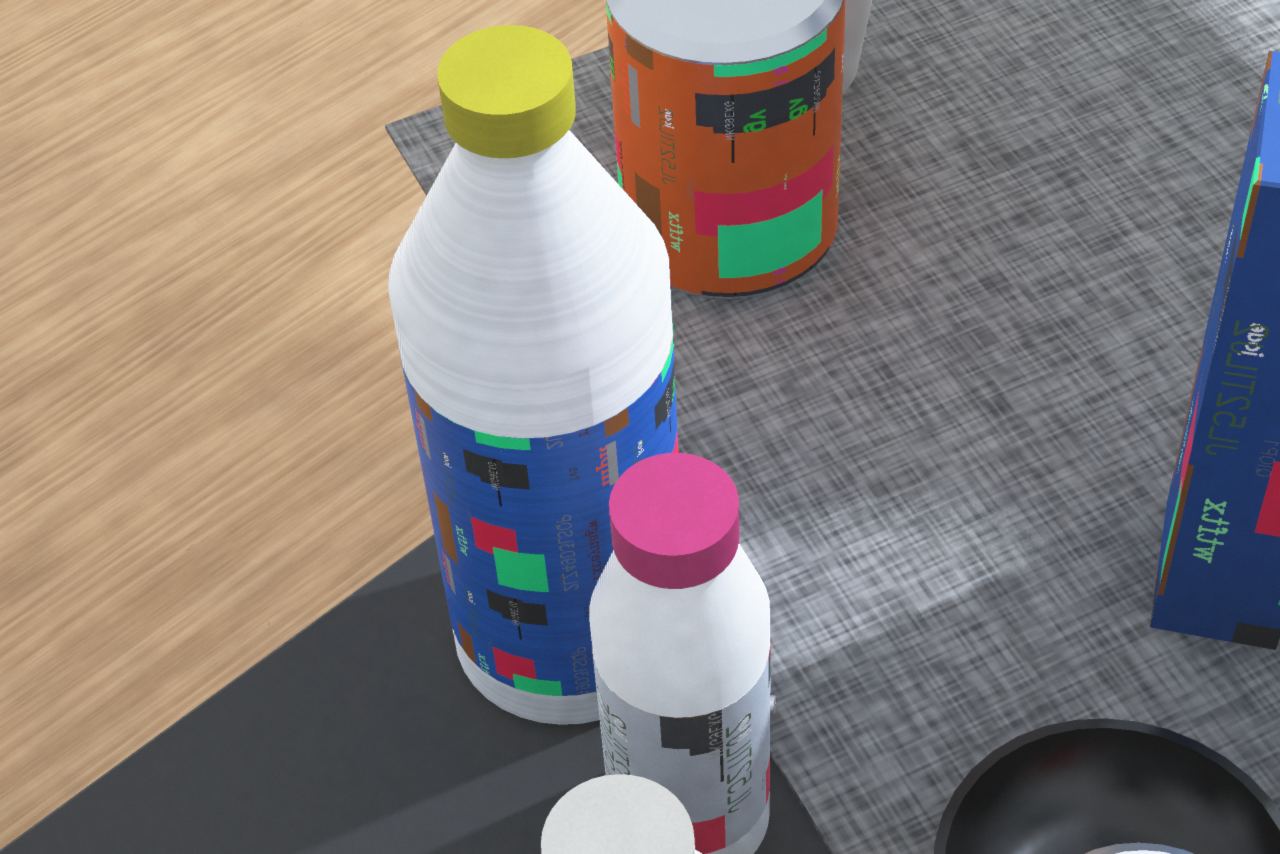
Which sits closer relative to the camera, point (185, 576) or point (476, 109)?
point (476, 109)

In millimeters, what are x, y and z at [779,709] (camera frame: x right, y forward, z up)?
(40, 634, -81)

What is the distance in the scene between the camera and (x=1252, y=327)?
54.3 cm

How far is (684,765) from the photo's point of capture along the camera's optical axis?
55.5 centimetres

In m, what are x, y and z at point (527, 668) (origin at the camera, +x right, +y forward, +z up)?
(-0.031, 0.614, -0.067)

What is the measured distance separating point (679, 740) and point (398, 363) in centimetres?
105.4

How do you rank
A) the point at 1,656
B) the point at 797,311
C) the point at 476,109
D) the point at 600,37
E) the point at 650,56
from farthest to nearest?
1. the point at 600,37
2. the point at 1,656
3. the point at 797,311
4. the point at 650,56
5. the point at 476,109

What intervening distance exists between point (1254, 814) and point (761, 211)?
24.2 cm

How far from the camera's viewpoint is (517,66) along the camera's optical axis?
0.491 meters

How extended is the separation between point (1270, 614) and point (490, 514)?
22.8cm

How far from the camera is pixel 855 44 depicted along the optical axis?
2.572 ft

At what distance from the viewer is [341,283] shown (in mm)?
1630

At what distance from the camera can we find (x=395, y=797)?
24.54 inches

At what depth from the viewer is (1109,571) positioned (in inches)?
25.97

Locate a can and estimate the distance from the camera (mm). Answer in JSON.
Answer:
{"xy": [731, 134], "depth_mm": 676}

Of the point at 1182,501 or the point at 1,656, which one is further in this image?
the point at 1,656

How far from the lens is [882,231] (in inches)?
29.72

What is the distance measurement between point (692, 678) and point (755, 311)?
23.1 centimetres
